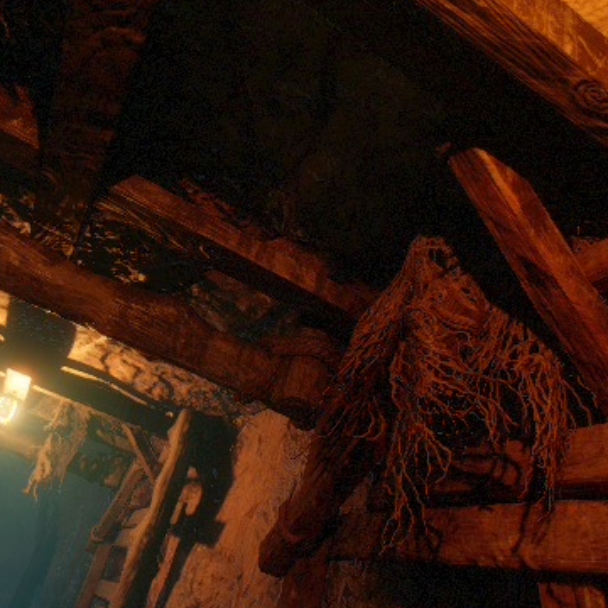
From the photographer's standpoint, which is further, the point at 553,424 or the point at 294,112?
the point at 294,112

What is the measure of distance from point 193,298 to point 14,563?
64.8 feet

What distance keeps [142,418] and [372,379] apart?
17.1 ft

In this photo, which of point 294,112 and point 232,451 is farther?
point 232,451

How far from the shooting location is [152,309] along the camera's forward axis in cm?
331

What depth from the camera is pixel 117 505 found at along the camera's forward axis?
7802 mm

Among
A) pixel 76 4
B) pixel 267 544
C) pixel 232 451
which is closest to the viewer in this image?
pixel 76 4

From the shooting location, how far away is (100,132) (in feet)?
7.76

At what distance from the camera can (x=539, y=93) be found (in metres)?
1.83

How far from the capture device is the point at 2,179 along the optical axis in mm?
3453

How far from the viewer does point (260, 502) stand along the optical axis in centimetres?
566

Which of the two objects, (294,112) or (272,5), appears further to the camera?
(294,112)

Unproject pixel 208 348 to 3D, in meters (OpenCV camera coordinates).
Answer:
(-0.62, 0.29, 3.45)

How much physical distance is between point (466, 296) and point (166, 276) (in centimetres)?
229

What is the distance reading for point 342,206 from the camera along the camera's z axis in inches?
126

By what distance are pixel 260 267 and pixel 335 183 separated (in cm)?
65

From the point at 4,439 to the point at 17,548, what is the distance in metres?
14.0

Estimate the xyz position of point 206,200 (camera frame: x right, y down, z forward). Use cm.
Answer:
(-62, -66, 341)

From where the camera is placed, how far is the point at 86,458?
8593 mm

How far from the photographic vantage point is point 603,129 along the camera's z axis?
1883 millimetres

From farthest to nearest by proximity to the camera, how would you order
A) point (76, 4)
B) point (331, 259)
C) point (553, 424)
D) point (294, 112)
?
1. point (331, 259)
2. point (294, 112)
3. point (553, 424)
4. point (76, 4)

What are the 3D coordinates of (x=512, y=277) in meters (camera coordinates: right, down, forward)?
(0.97, -0.12, 2.57)

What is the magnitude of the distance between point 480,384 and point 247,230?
5.79ft
